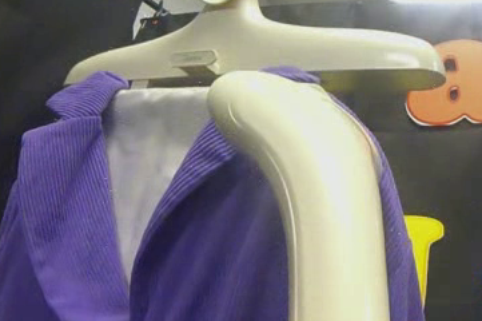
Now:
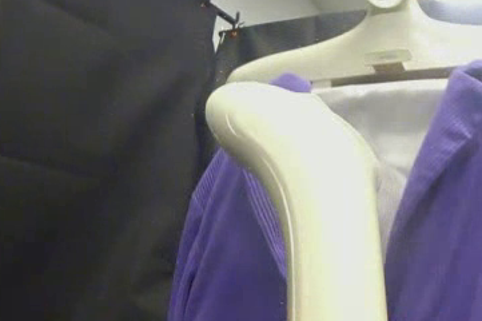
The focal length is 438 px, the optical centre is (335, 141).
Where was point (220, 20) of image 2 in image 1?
[145, 7]
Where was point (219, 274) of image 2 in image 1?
[11, 273]
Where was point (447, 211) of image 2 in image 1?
[192, 242]
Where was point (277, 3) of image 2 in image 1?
out of view
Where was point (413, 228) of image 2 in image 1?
[159, 254]
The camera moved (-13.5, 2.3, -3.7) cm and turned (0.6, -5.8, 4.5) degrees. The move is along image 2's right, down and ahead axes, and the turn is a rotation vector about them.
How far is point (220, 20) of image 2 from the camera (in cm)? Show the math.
In image 1: (145, 7)
Lens distortion: too large to triangulate
Depth ≈ 141.4 cm
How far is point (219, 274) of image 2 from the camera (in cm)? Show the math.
In image 1: (11, 273)
Lens distortion: too large to triangulate
Depth ≈ 33.7 cm
